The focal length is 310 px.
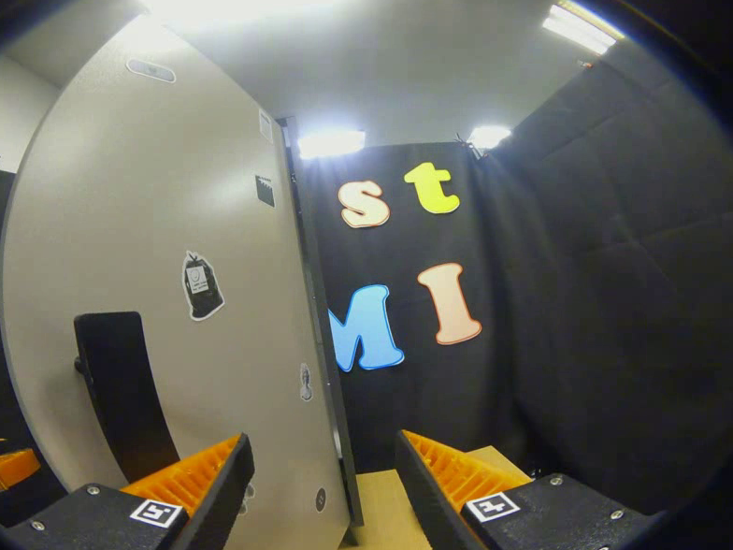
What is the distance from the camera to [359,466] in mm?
747

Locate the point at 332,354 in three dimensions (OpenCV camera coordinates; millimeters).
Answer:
(-43, 118, 379)

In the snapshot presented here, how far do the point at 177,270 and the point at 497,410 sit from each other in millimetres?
1022

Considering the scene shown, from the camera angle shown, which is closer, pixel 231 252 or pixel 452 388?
pixel 231 252

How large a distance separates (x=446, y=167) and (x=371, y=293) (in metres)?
0.716

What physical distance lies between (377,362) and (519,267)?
61.1cm

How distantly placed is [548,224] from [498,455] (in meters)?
0.829

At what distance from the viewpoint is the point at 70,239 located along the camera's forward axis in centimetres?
8.6

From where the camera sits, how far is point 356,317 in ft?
2.974

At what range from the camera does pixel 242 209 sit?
0.263 metres

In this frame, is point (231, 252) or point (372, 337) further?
point (372, 337)

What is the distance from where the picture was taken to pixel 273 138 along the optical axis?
1.259 ft

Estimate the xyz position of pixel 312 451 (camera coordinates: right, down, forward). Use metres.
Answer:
(-0.056, 0.233, 0.288)

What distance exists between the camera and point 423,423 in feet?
2.679

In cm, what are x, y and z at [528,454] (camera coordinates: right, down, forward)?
(63.6, 70.0, 78.3)

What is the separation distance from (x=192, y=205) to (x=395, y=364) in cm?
80.4

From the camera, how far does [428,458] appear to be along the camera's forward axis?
10.7 cm

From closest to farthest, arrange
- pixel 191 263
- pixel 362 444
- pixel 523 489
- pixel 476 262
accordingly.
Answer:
pixel 523 489 < pixel 191 263 < pixel 362 444 < pixel 476 262

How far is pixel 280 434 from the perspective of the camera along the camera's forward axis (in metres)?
0.232

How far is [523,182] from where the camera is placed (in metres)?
0.953

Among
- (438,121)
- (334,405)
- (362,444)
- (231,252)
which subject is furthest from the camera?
(438,121)

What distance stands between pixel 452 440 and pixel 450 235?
0.795 m

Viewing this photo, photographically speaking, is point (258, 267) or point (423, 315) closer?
point (258, 267)
